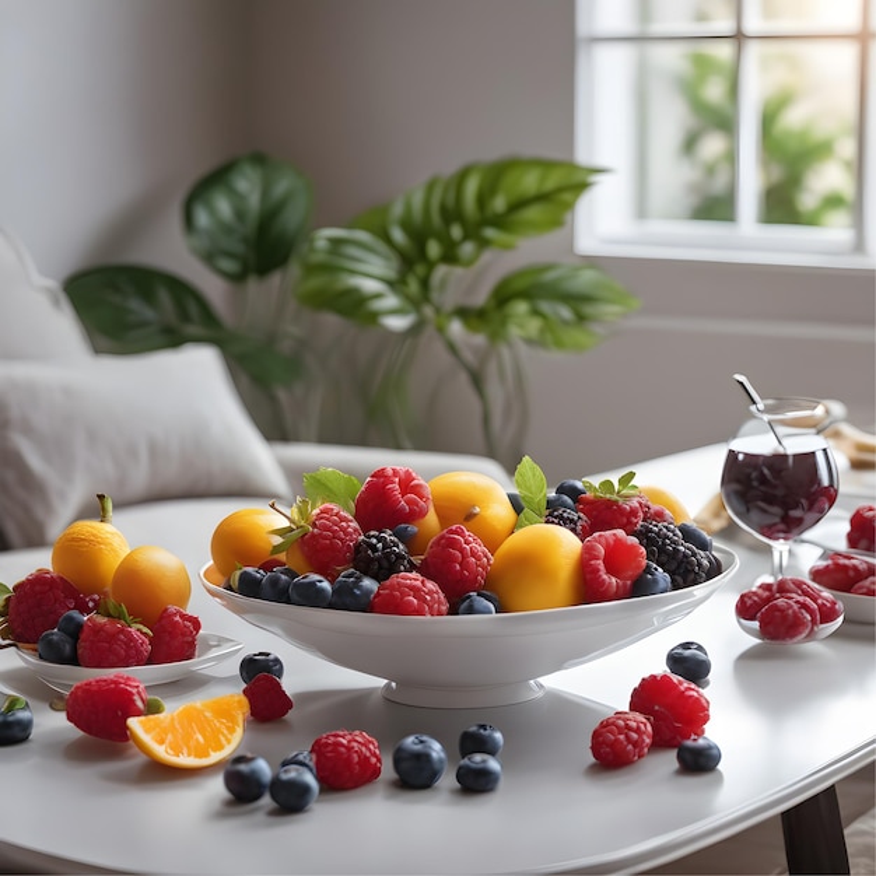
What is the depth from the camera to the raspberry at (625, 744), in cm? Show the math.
Edge pixels: (590, 740), (653, 740)
True span across the view ≈ 2.9 cm
Span in pixels = 653 − 590 = 63 px
Focal length ≈ 2470 px
Depth = focal length × true span / span in pixels = 2470 × 2.9 / 63 = 113.7 cm
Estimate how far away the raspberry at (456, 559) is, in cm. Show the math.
Edge pixels: (433, 538), (482, 589)
True span across the view ≈ 3.3 cm
Span in pixels = √((482 − 433)² + (589 − 538)²) = 71 px
Depth = focal length × true span / span in pixels = 2470 × 3.3 / 71 = 114.8 cm
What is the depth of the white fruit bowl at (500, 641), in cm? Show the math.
Edge pixels: (199, 580), (738, 563)
True span across the view ≈ 25.1 cm
Span in pixels = √((738 − 199)² + (580 − 563)²) = 539 px
Depth = focal length × true span / span in pixels = 2470 × 25.1 / 539 = 115.0 cm
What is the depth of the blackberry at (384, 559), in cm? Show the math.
Edge pixels: (352, 566), (416, 566)
True span across the view ≈ 3.0 cm
Span in pixels = 416 − 352 = 64 px
Depth = focal length × true span / span in pixels = 2470 × 3.0 / 64 = 115.8 cm
